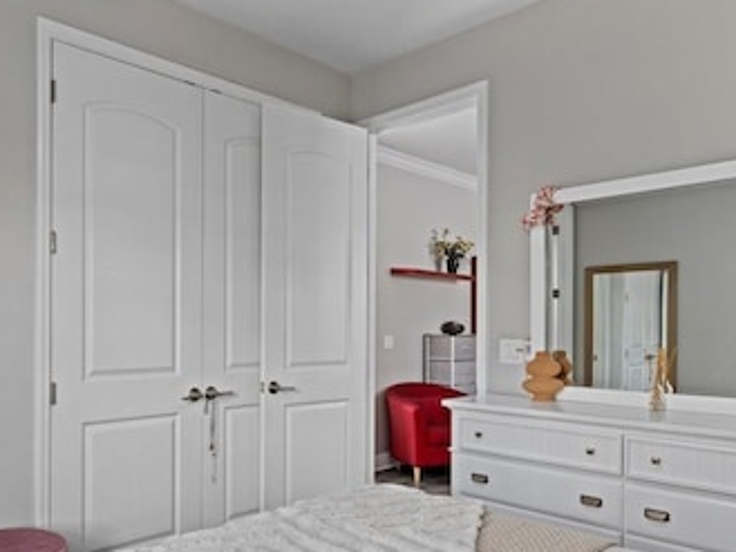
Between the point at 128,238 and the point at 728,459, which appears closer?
the point at 728,459

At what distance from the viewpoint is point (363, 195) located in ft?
12.8

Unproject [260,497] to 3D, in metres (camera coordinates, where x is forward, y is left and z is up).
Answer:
(3.21, 0.56, -1.14)

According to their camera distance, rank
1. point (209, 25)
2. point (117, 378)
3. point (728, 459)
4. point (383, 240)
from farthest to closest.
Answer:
point (383, 240)
point (209, 25)
point (117, 378)
point (728, 459)

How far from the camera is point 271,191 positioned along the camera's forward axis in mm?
3375

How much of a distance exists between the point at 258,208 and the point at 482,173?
1.13 meters

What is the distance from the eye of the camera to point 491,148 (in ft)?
11.2

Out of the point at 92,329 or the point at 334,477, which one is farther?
the point at 334,477

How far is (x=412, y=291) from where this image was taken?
5.83 meters

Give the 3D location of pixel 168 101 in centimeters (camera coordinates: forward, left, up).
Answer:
(299, 93, 79)

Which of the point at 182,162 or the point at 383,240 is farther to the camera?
the point at 383,240

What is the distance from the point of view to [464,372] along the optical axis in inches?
243

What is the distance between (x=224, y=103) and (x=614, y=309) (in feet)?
6.72

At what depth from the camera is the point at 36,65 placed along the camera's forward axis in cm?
254

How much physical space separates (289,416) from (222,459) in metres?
0.46

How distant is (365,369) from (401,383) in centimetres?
188

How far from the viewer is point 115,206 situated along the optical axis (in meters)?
2.73

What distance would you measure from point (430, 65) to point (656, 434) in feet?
7.41

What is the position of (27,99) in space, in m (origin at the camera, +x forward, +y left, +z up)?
(2.50, 1.35, 0.70)

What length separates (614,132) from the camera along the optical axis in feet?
10.1

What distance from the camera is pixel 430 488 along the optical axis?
489 centimetres

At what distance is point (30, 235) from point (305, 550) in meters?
1.76

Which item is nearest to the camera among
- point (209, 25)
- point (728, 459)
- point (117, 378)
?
point (728, 459)
